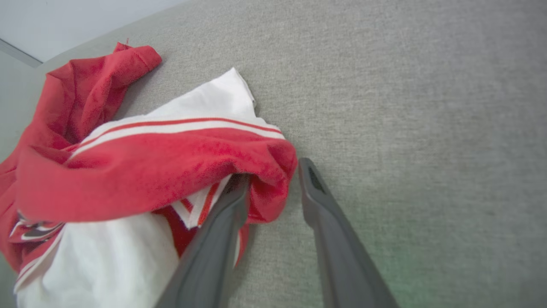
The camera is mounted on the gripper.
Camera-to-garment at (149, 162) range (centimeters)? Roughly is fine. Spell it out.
nine centimetres
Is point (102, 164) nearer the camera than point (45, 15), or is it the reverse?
point (102, 164)
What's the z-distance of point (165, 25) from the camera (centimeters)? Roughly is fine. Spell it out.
twenty-six centimetres
